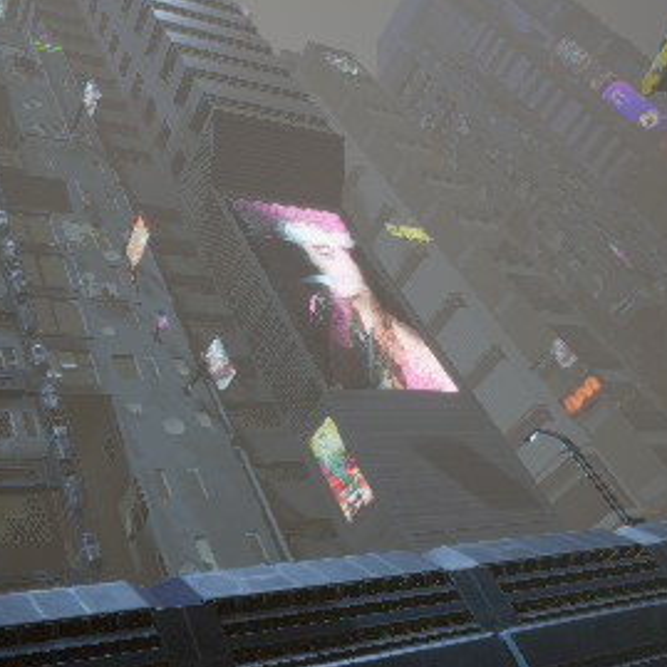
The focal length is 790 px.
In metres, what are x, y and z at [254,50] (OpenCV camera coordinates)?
(-5.67, -19.07, 54.62)

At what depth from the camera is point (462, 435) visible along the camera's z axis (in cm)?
3821

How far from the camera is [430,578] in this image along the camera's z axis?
14.6 m

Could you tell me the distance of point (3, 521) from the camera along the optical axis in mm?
25859

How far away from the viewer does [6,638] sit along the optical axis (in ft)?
32.0

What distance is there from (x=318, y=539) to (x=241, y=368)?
9.75 m

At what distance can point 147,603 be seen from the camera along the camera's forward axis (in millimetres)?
11266

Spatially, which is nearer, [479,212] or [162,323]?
[162,323]

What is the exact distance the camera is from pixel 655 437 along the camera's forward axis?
6078 cm

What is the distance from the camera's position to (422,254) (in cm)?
7196

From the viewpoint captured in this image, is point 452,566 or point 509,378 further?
point 509,378

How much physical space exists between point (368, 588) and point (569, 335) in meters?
55.5

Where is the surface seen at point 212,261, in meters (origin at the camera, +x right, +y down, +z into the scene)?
(-6.85, -3.93, 43.48)

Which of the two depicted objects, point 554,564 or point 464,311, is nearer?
point 554,564

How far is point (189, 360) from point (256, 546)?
9380 mm

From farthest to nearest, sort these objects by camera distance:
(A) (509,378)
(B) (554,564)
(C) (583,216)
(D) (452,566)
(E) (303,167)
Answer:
(C) (583,216) > (A) (509,378) > (E) (303,167) > (B) (554,564) > (D) (452,566)

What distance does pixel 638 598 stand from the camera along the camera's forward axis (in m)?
17.3

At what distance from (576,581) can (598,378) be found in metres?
46.3

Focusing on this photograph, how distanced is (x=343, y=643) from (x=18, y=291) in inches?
848

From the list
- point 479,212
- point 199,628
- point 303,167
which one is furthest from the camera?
point 479,212

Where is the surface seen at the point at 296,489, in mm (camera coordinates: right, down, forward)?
(-1750, 6798, 34383)

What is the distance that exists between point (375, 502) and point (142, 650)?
2264 centimetres

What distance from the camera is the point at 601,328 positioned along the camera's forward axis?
8159cm
